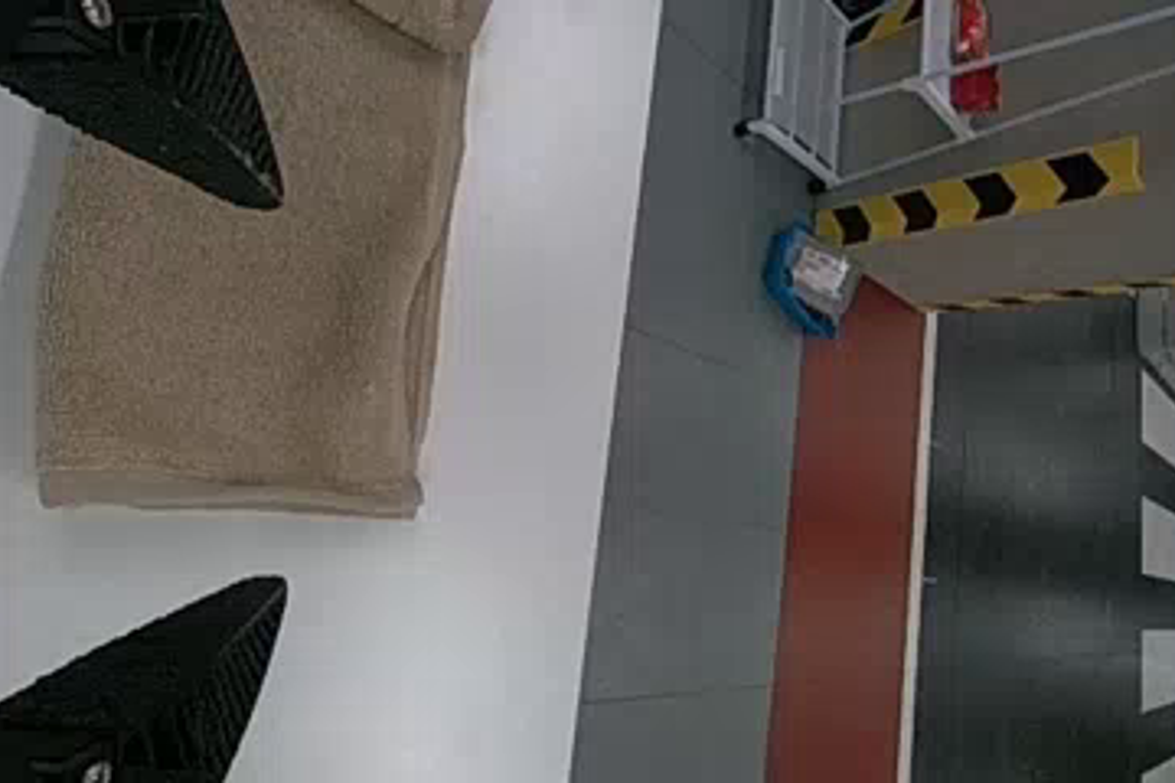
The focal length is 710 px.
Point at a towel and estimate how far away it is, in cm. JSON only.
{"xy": [239, 324], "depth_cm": 30.6}
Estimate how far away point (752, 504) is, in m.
1.905
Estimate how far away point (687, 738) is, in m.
1.693
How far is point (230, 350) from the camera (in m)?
0.303
